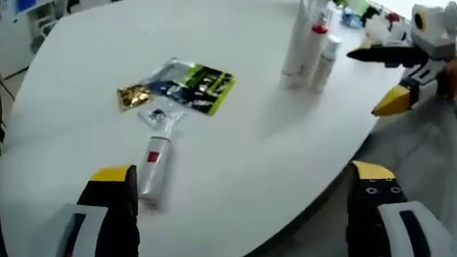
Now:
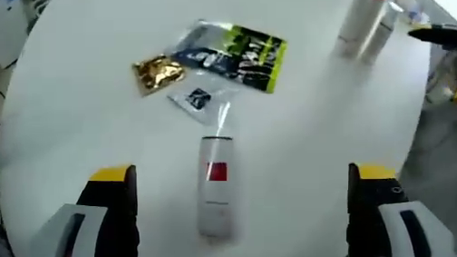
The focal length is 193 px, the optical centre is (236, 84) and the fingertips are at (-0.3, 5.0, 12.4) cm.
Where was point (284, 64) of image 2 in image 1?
[229, 94]
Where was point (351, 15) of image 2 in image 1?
[290, 52]
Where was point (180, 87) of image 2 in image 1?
[147, 107]
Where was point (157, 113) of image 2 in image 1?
[128, 125]
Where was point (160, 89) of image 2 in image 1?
[133, 107]
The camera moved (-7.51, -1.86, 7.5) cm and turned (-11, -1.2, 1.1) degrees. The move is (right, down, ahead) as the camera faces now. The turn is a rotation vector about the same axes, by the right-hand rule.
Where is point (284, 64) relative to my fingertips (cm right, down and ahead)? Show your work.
Same point in image 1: (229, 94)
Lens distortion: small
With the camera's turn undone = (229, 94) rotated by (11, 1.2, -1.1) degrees = (233, 57)
Parallax in x = 233 - 284 = -51 px
Pixels from centre = 233 - 236 = -3 px
Depth = (focal length * move right - pixels from centre * move ahead) / parallax = (193 * (-7.51) - (-3) * 7.5) / (-51) = (-1449.43 - (-22.5)) / (-51) = -1426.93 / (-51) = 28.0 cm
Right of the camera ≈ 7.1 cm
Down from the camera ≈ -3.1 cm
From the fingertips = (right, down, depth) - fingertips = (7.1, -3.1, 28.0) - (-0.3, 5.0, 12.4) = (7.4, -8.1, 15.6) cm
Is that point where the fingertips would close? no
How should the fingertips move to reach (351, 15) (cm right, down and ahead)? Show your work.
Same point in image 1: (290, 52)
Lens distortion: too large to triangulate
Estimated depth ≈ 24.7 cm
Right of the camera ≈ 17.8 cm
Down from the camera ≈ -10.7 cm
From the fingertips = (right, down, depth) - fingertips = (17.8, -10.7, 24.7) - (-0.3, 5.0, 12.4) = (18.1, -15.7, 12.3) cm
Is that point where the fingertips would close? no
